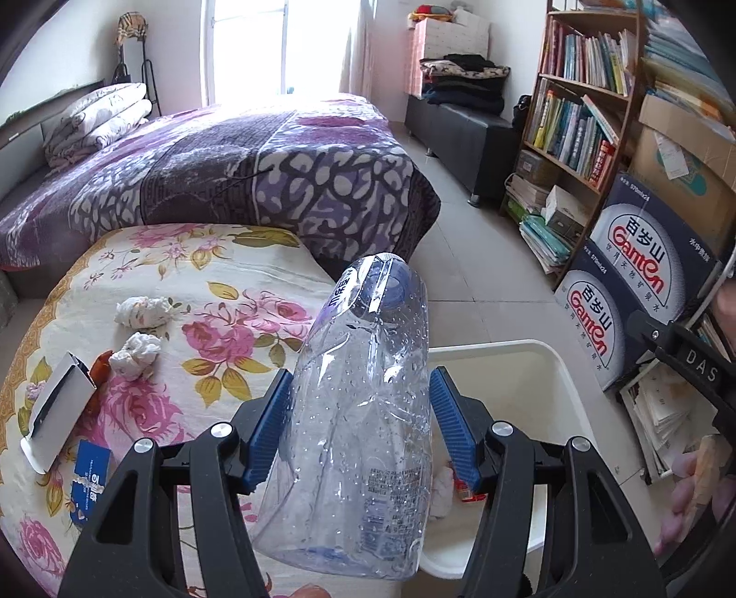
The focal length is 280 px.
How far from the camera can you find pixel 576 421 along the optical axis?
9.29 inches

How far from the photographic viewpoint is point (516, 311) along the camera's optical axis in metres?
0.718

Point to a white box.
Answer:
[55,419]

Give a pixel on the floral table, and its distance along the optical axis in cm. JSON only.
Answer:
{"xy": [193, 295], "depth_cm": 30.7}

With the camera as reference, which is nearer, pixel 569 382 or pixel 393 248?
pixel 569 382

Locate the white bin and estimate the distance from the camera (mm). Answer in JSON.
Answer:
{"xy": [529, 368], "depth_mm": 313}

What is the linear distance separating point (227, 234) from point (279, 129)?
1.173ft

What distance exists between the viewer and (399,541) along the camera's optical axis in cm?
6.2

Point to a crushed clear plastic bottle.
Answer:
(364, 414)

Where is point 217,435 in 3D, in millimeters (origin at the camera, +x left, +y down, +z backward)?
(42, 38, -68)

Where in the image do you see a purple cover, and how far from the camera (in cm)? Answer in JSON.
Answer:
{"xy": [230, 170], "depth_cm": 42.9}

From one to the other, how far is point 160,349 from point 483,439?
318 mm

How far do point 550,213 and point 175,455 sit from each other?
99.8 centimetres

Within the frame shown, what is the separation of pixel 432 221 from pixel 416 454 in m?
0.526

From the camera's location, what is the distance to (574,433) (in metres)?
0.234

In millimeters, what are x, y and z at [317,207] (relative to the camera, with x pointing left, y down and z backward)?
(78, -167, -464)

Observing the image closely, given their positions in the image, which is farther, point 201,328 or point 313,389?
point 201,328

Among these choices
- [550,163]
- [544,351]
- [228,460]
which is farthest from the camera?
[550,163]

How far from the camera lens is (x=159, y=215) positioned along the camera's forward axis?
43.6cm

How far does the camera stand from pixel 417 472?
8.2 cm

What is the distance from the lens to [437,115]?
1332 millimetres

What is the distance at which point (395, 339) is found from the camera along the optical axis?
0.114 meters

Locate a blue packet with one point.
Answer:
[90,479]
